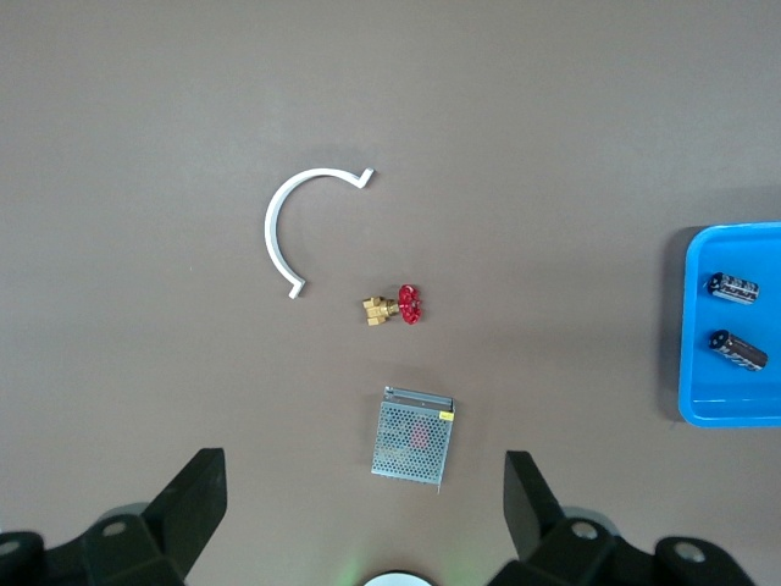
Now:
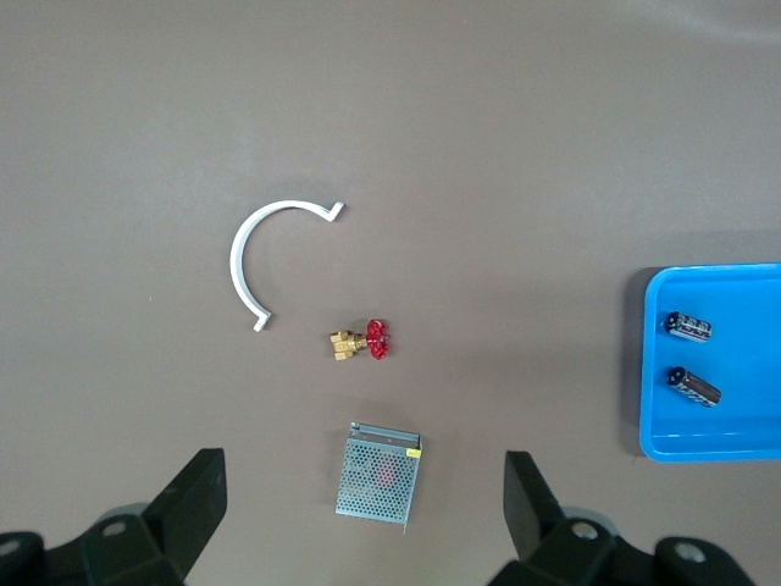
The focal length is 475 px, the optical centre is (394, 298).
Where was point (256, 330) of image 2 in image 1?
[292, 297]
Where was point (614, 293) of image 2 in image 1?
[653, 254]
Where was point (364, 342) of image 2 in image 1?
[396, 307]
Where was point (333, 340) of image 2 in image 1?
[366, 305]
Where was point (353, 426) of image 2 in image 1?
[387, 390]
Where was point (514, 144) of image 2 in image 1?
[546, 102]
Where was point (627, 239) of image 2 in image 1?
[668, 198]
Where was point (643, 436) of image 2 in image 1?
[683, 401]
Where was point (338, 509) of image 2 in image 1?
[374, 469]
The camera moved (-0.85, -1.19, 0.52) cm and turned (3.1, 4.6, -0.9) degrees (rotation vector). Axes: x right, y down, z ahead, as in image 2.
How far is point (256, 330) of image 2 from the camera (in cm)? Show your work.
Same point in image 1: (292, 297)
Lens distortion: small
Corrected for the turn = (292, 297) rotated by (-3.1, -4.6, 0.9) degrees = (251, 321)
Shift in y = 321 − 330 = -9 px, too small to triangulate
Estimated depth ≈ 61.6 cm
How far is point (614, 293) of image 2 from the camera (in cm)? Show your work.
Same point in image 1: (653, 254)
Lens distortion: small
Corrected for the turn = (653, 254) rotated by (-3.1, -4.6, 0.9) degrees = (605, 285)
Shift in x = 605 − 614 = -9 px, too small to triangulate
Estimated depth ≈ 63.2 cm
